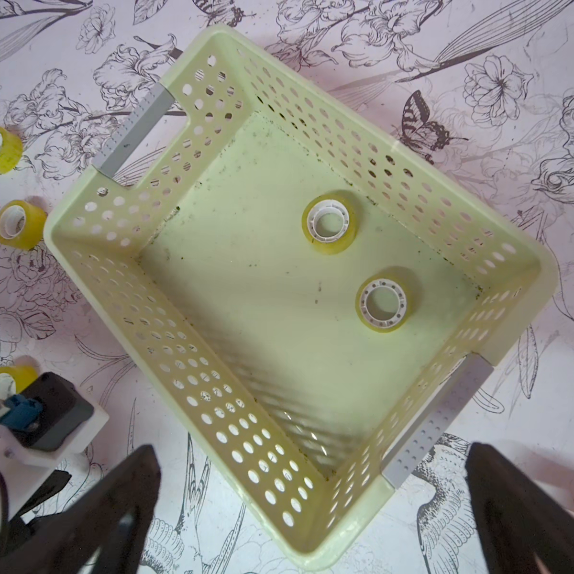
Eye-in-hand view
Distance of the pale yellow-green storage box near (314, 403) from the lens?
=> approx. 26.4 cm
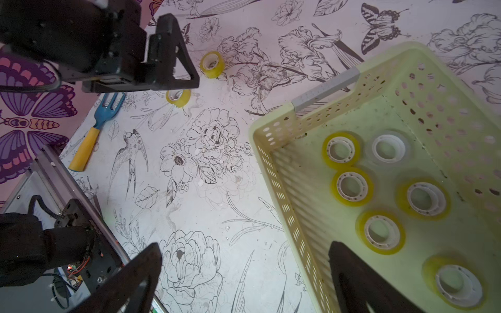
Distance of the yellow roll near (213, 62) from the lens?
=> approx. 37.1 cm
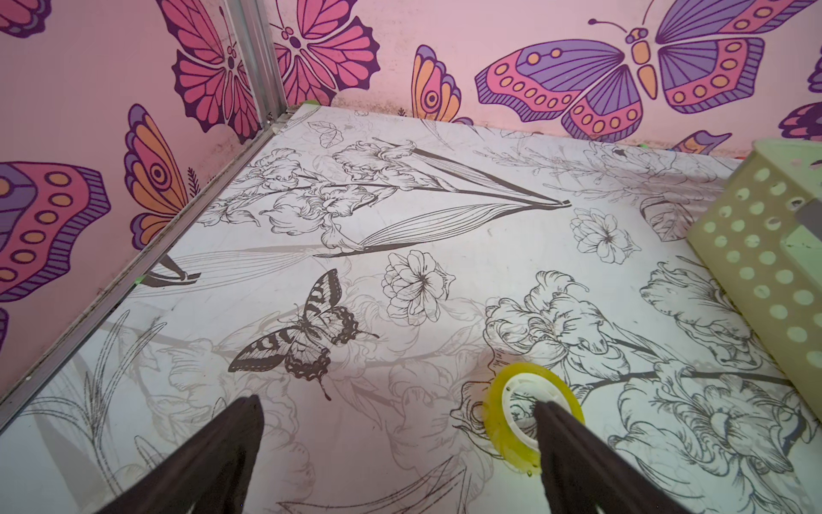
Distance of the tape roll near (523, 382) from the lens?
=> approx. 16.4 cm
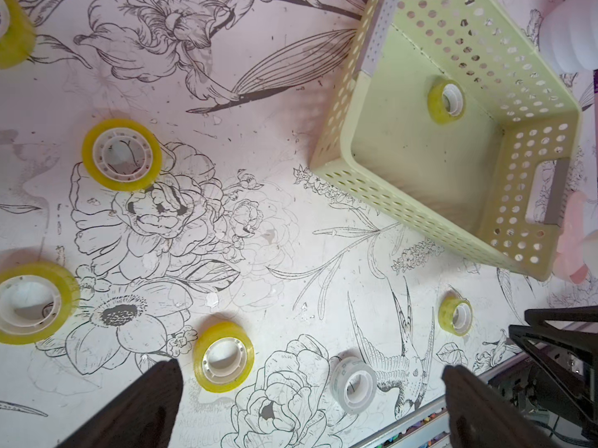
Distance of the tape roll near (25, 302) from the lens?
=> approx. 18.8 cm
